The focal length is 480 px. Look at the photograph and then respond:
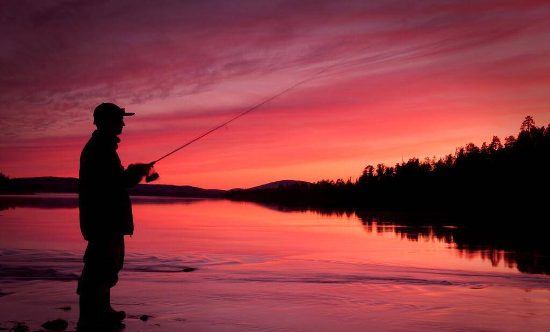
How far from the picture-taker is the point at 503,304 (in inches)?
270

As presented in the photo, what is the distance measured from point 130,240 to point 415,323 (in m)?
13.0

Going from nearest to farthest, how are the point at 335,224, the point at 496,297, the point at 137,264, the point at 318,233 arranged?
1. the point at 496,297
2. the point at 137,264
3. the point at 318,233
4. the point at 335,224

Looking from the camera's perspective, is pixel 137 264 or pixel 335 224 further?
pixel 335 224

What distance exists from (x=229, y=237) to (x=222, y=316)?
13277 millimetres

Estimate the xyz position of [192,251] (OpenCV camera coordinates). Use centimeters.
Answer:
(-231, 241, 1350)

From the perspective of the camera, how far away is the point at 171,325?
521 centimetres

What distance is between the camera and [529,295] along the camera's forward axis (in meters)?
7.66

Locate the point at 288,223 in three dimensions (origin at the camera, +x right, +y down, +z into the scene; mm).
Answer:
(828, 3476, 29172)

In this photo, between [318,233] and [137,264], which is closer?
[137,264]

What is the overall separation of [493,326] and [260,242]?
11.5 metres

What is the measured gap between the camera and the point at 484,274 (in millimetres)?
9812

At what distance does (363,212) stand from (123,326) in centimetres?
4641

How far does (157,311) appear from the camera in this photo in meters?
5.85

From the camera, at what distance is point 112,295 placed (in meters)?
6.80

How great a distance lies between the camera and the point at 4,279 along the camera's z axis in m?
7.91

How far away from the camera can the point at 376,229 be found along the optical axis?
23.8 m

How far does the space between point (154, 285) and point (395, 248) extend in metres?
9.24

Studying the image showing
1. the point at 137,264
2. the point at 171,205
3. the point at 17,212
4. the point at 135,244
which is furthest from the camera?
the point at 171,205

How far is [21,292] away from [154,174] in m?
3.35

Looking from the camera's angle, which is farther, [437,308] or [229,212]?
[229,212]

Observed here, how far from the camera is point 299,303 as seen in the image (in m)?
6.61

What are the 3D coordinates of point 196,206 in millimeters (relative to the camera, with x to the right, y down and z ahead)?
(-11292, 5821, 69688)
